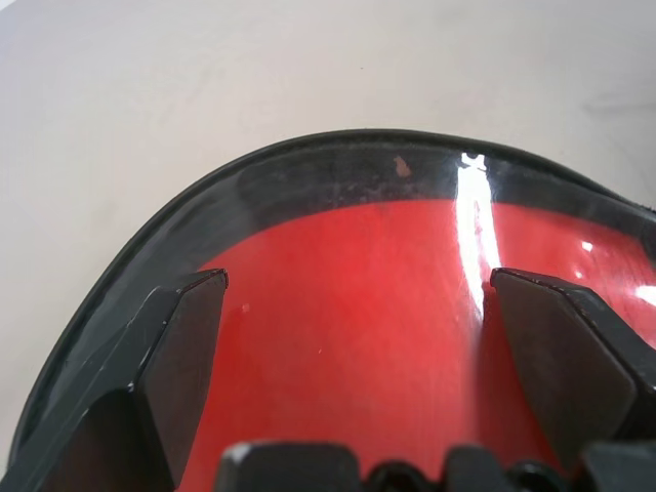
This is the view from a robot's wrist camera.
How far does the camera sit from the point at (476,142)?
0.138m.
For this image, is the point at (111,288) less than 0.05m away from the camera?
No.
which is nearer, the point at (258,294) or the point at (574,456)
The point at (574,456).
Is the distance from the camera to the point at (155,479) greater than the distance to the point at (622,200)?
No.
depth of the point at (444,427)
0.092m.
